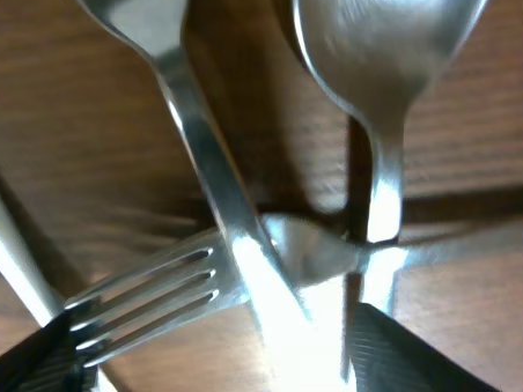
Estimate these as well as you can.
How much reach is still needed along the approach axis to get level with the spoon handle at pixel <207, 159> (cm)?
0.9cm more.
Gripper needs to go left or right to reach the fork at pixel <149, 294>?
Left for the fork at pixel <149, 294>.
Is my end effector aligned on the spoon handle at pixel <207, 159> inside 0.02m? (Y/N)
N
